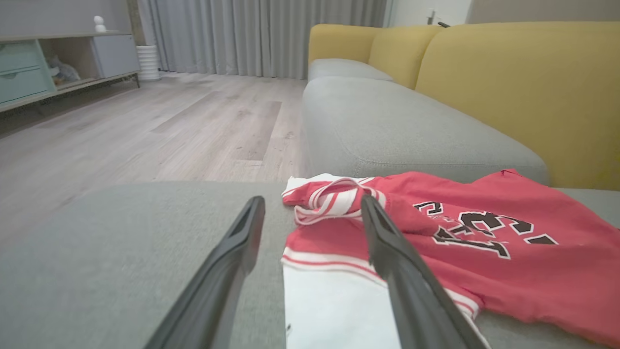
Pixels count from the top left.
Prompt: what's the gap in depth from pixel x=431, y=168 to pixel x=321, y=170
Report lengths in mm. Roughly is fine.
Response: It's 162 mm deeper.

Prompt: Is it the case that pixel x=326, y=38 is closer to the camera than the garment at x=439, y=243? True or false?
Response: false

Prompt: How far back from pixel x=553, y=82 is pixel x=287, y=123 along the optical axis? Report lengths in mm. Roughly is fine.
Response: It's 1099 mm farther away.

